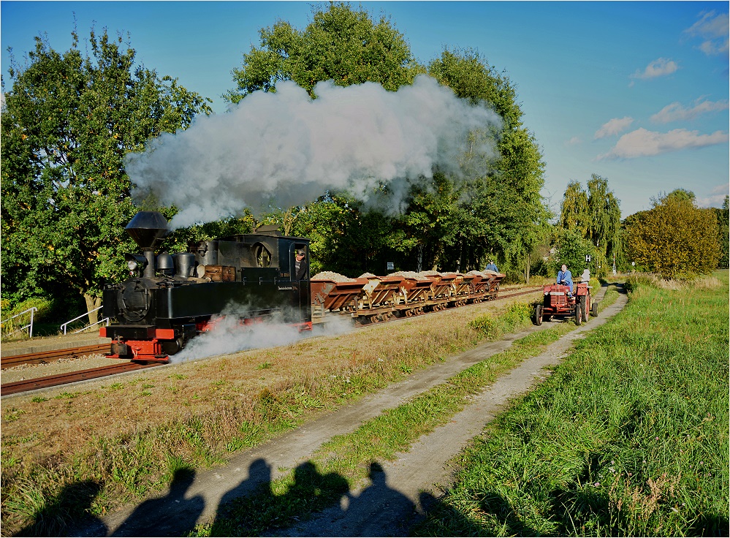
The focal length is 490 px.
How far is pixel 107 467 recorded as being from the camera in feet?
18.0

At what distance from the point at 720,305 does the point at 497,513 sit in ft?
71.3

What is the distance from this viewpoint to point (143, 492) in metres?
5.31

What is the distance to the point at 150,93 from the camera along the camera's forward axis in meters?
18.0

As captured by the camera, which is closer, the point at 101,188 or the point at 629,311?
the point at 101,188

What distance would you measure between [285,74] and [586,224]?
39.0 metres

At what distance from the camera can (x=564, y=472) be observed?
17.2 feet

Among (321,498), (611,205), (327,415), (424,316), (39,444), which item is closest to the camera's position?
(321,498)

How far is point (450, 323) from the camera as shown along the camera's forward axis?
56.4 feet

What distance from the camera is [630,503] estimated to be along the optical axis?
430cm

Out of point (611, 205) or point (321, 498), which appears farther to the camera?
point (611, 205)

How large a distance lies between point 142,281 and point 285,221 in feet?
41.0

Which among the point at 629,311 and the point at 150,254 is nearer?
the point at 150,254

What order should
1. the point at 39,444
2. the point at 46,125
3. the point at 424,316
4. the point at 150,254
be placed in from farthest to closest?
the point at 424,316 → the point at 46,125 → the point at 150,254 → the point at 39,444

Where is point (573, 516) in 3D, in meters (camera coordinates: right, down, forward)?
(1.91, 2.25, 4.48)

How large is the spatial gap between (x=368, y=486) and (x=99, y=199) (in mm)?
14673

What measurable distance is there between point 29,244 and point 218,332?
7.88m

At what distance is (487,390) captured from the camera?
9438mm

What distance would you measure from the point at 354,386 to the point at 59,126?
1446 cm

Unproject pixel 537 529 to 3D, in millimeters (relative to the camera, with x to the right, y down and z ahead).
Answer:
(1498, 2263, 4266)

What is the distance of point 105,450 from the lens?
5.80 metres

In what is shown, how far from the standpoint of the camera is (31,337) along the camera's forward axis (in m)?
16.7

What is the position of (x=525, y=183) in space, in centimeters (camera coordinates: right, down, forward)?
(1150, -612, 3528)
